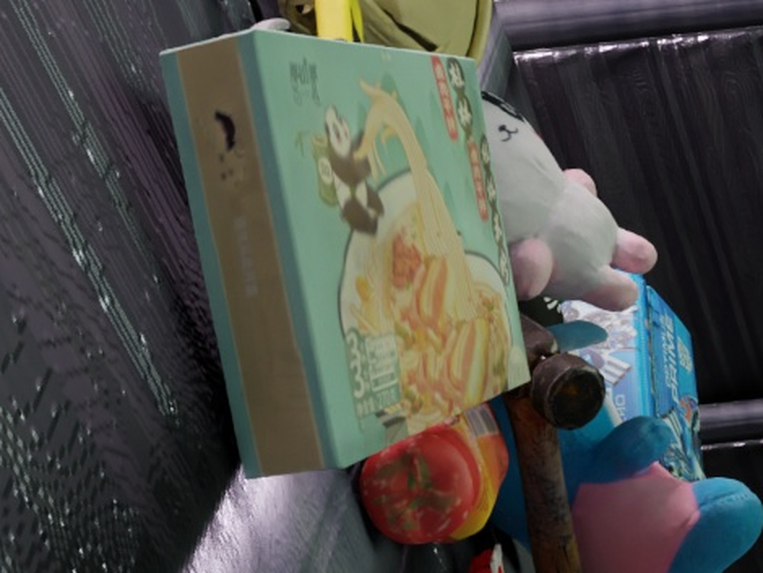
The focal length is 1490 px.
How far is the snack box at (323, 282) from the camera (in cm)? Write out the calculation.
Opposite edges: (269, 29), (357, 464)
True size ≈ 16.6 cm
Size in pixels = √((357 − 269)² + (464 − 29)²) = 444 px
Distance from the camera = focal length × true size / size in pixels = 1490 × 16.6 / 444 = 55.7 cm
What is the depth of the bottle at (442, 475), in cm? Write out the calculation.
Opposite edges: (368, 518), (508, 456)
True size ≈ 7.0 cm
Size in pixels = √((508 − 368)² + (518 − 456)²) = 153 px
Distance from the camera = focal length × true size / size in pixels = 1490 × 7.0 / 153 = 68.2 cm
